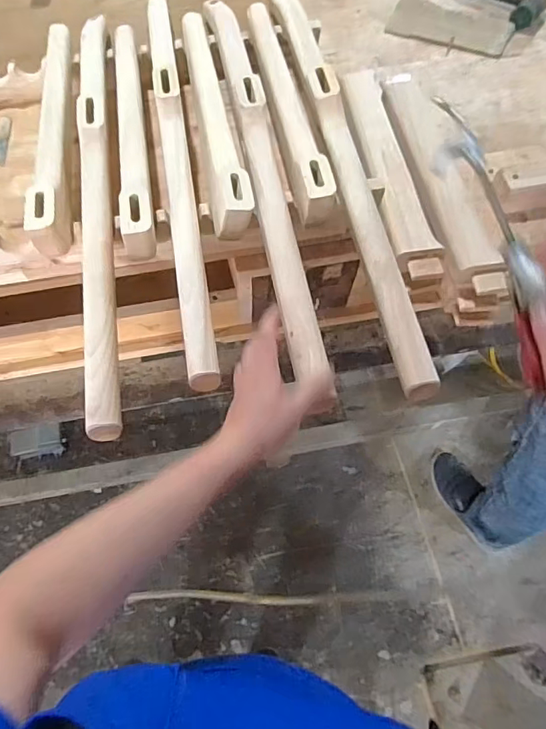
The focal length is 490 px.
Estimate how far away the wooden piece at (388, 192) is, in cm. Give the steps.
Edges: (350, 73), (430, 280)
Physical size ≈ 30.8 cm
Size in pixels = √((430 − 350)² + (280 − 73)²) = 222 px
Distance = focal length × physical size ÷ size in pixels = 490 × 30.8 ÷ 222 = 68.0 cm
